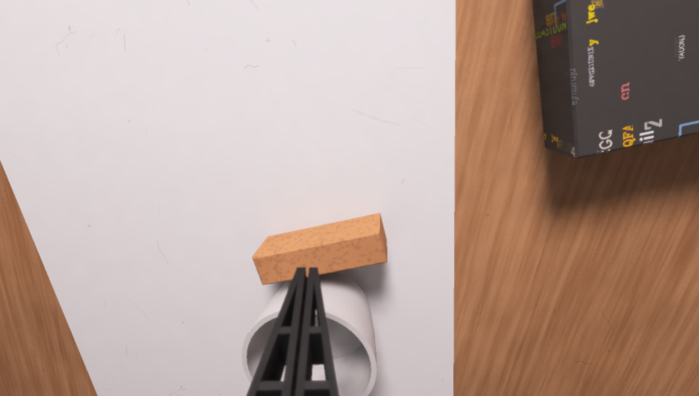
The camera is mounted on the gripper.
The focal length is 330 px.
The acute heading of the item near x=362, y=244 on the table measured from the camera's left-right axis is 15 degrees.
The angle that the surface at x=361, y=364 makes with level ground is 84 degrees.
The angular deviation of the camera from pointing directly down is 19 degrees.
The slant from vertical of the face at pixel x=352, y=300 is 6 degrees.
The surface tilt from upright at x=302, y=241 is 0 degrees.
